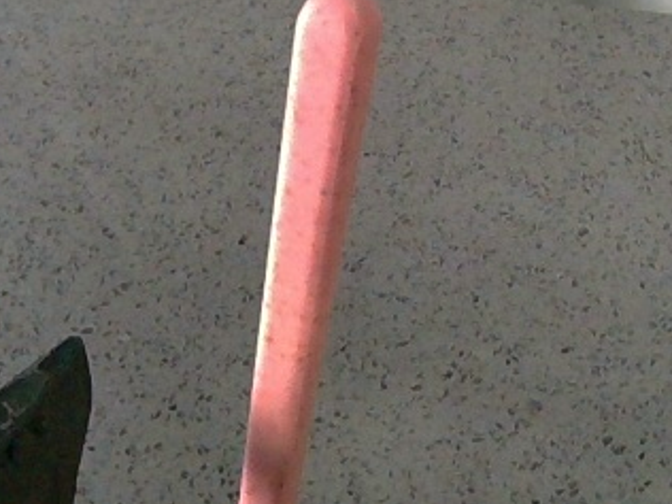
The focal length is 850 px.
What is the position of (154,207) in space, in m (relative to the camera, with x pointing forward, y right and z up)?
(0.326, -0.070, 0.017)

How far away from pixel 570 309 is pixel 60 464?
22.9 centimetres

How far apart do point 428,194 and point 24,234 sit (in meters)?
0.154

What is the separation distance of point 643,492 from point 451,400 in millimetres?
63

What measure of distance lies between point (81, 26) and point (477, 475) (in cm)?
26.2

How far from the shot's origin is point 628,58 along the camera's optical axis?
356 millimetres

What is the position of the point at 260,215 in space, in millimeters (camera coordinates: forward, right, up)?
(321, -28, 14)

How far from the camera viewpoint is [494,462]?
0.268 meters

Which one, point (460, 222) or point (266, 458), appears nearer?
point (266, 458)

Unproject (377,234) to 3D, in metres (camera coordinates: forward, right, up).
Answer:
(0.314, 0.015, 0.007)

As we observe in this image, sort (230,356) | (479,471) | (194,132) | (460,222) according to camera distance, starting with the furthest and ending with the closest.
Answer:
(194,132)
(460,222)
(230,356)
(479,471)

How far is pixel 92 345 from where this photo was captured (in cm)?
29.6

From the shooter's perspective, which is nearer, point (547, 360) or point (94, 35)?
point (547, 360)

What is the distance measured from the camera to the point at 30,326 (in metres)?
0.302

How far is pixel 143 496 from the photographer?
26.8 cm

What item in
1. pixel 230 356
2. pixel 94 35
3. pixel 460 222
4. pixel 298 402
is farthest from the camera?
pixel 94 35

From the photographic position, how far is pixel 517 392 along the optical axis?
280 millimetres

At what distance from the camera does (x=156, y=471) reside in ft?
0.890

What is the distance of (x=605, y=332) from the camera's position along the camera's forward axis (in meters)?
0.289

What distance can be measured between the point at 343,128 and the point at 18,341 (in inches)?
9.76

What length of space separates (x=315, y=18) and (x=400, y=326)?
0.223 metres

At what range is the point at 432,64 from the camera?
359 mm

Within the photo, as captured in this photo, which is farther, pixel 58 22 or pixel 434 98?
pixel 58 22
